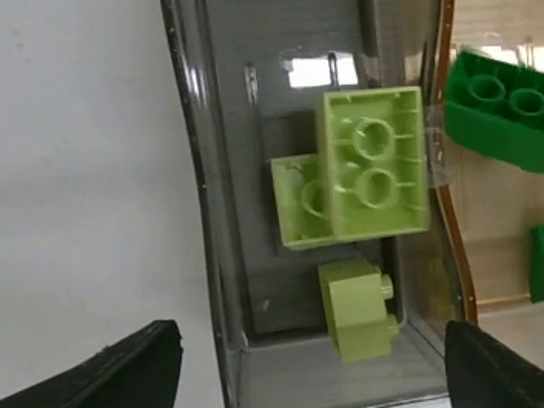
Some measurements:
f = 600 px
1. Estimate how far from the lens the grey box located at (227, 125) is.
0.239 m
2. Depth comparison between the spot at pixel (94, 160) and the spot at pixel (128, 407): which is farther?
the spot at pixel (94, 160)
3. Tell me how far into the scene the spot at pixel (456, 404) sits, measured from the camera.
0.130 m
